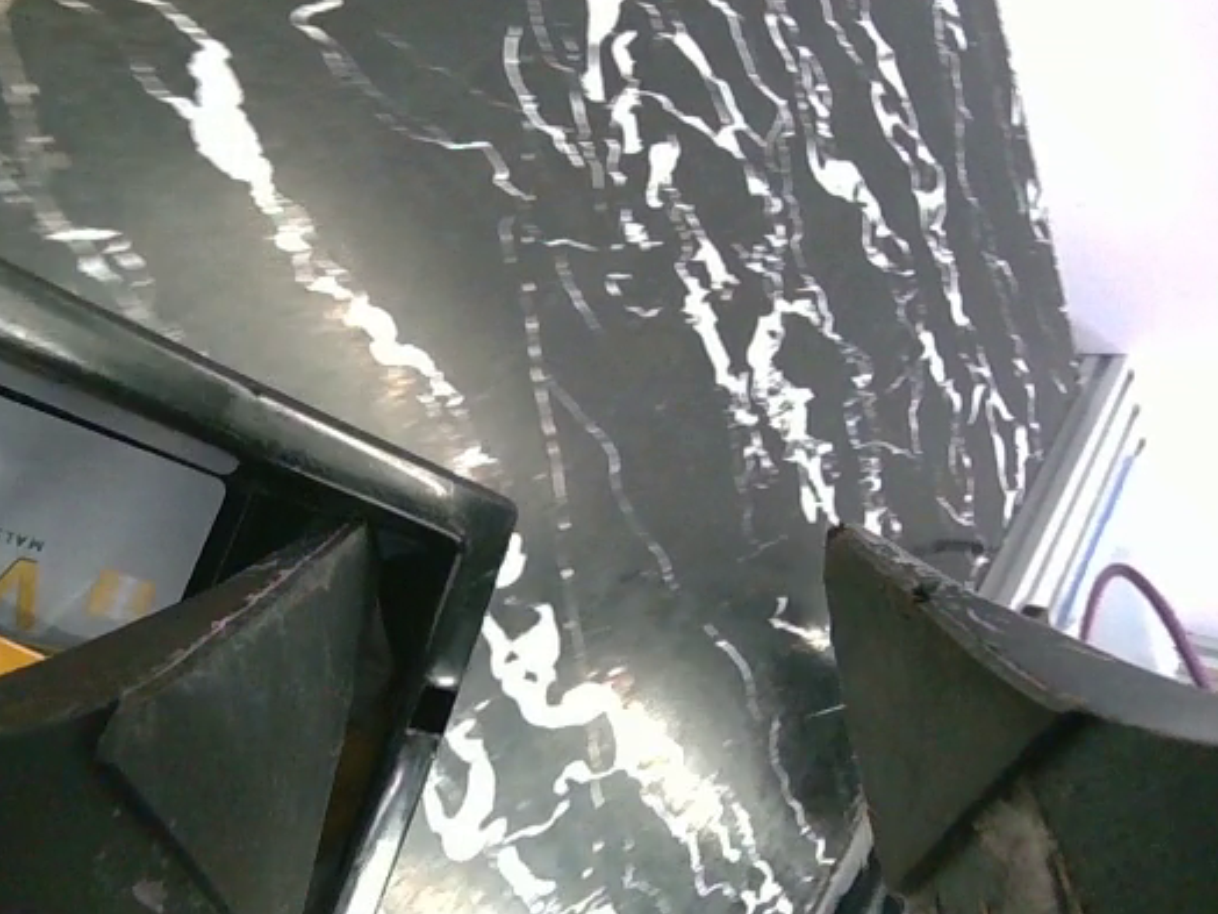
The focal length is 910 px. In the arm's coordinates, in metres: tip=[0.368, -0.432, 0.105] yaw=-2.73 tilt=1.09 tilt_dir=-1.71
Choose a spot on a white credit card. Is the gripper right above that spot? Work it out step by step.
White credit card: at (47, 529)
Going straight down, the gripper lands at: (332, 497)
Gap right in the image ~ -0.063 m
Gap up in the image ~ -0.001 m
Image right, in the arm's axes = (cos(yaw), sin(yaw)) = (cos(-2.73), sin(-2.73)) = (-0.916, -0.400)
Image up, in the arm's axes = (-sin(yaw), cos(yaw)) = (0.400, -0.916)
Move = gap right * image right + gap up * image up = -0.063 * (-0.916, -0.400) + (-0.001) * (0.400, -0.916) = (0.057, 0.026) m
Goal = tip + move = (0.368, -0.432) + (0.057, 0.026) = (0.425, -0.406) m
Distance to move = sqrt(0.057**2 + 0.026**2) = 0.063 m
Lined up (within 0.02 m)? 0.063 >= 0.02, so no
